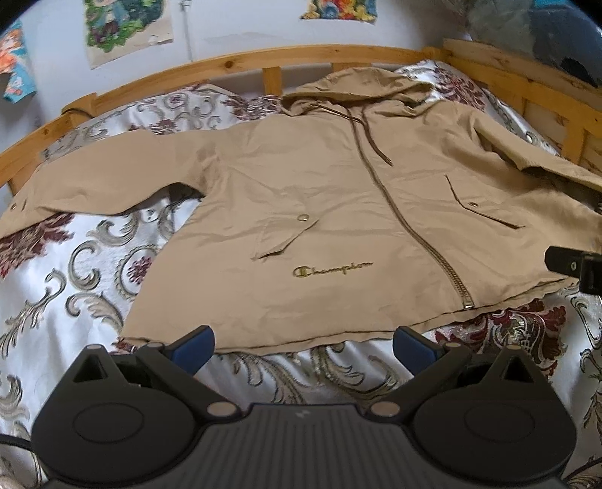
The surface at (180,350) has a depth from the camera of 102 mm.
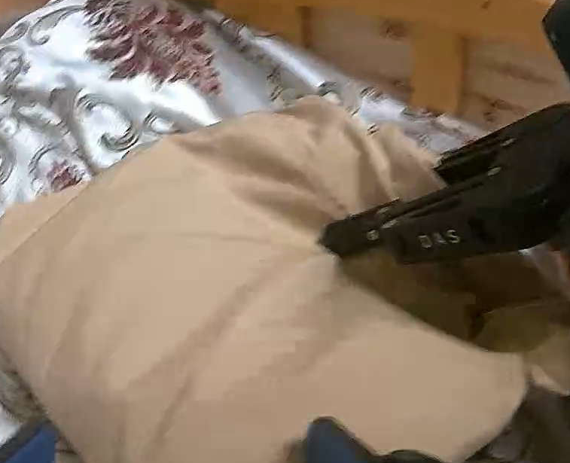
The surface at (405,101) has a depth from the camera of 589 mm.
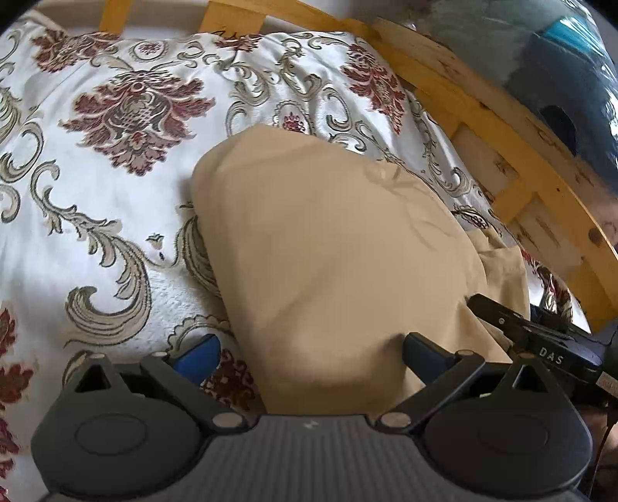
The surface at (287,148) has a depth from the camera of 201 mm.
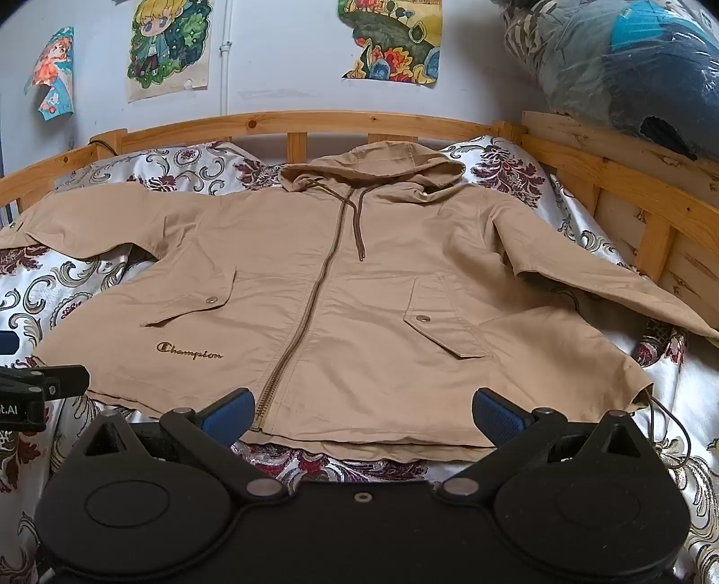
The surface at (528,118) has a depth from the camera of 674 mm.
